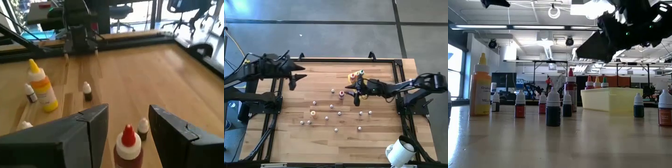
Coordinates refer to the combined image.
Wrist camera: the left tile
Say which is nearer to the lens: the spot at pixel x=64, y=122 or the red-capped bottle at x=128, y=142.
The spot at pixel x=64, y=122.
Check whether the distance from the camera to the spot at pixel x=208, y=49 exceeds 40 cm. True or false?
True.
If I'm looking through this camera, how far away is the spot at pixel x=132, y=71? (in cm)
Roughly 45.3 cm.
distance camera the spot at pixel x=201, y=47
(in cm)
Roughly 49.9 cm.
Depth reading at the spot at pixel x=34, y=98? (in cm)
Roughly 36.5 cm.
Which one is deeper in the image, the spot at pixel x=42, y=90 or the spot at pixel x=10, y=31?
The spot at pixel x=10, y=31.
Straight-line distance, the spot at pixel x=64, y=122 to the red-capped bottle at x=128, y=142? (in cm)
Roughly 10.3 cm.
